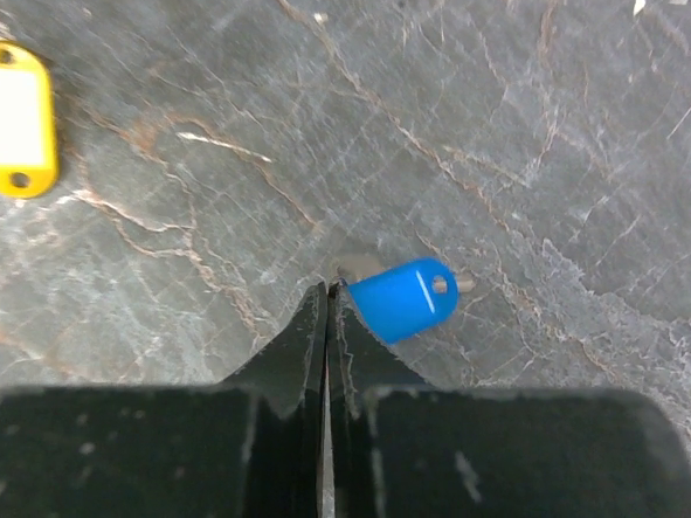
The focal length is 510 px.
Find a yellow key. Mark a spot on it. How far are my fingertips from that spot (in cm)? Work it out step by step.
Where the fingertips would meet: at (327, 296), depth ≈ 15.0 cm
Yellow key: at (6, 80), depth ≈ 14.8 cm
Forward = object depth - fingertip depth = 14.8 - 15.0 = -0.2 cm
Right of the fingertips ≈ -9.5 cm
Down from the fingertips ≈ -6.4 cm
Straight-line distance = √(forward² + right² + down²) = √((-0.2)² + (-9.5)² + (-6.4)²) = 11.5 cm
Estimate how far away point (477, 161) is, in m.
0.187
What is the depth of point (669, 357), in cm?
19.1
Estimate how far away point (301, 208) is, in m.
0.179
